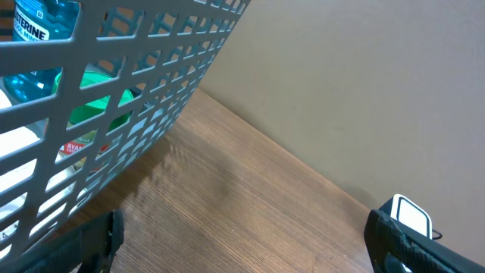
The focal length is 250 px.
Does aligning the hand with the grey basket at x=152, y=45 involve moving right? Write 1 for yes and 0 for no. 0
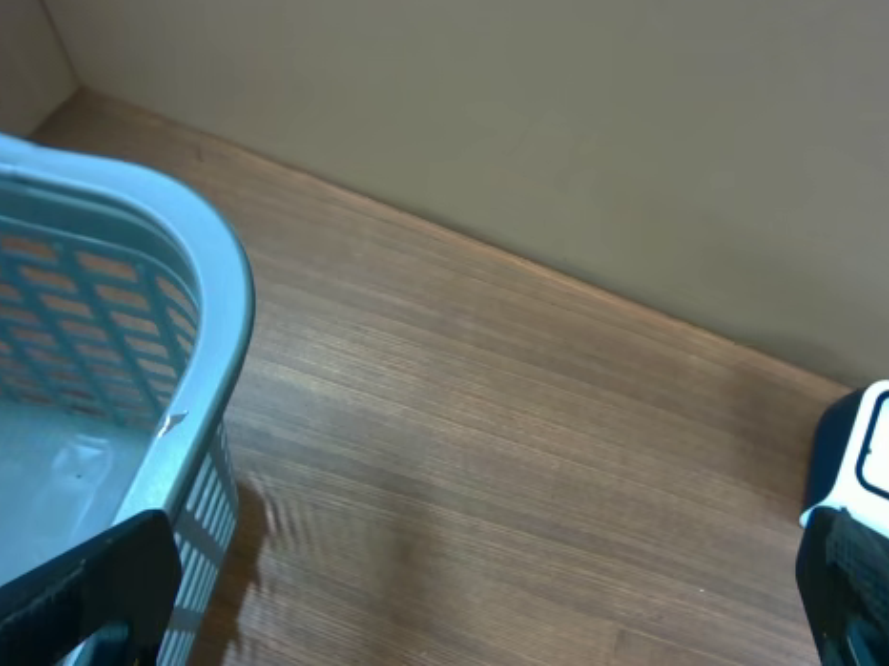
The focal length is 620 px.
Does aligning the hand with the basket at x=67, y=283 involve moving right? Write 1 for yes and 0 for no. 0
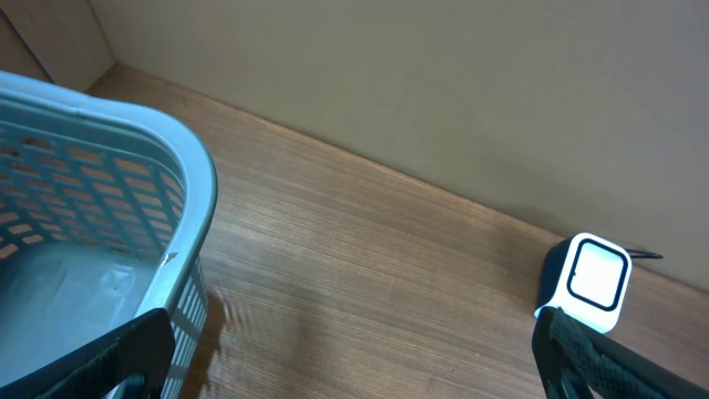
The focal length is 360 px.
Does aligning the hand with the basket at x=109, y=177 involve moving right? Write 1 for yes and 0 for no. 0
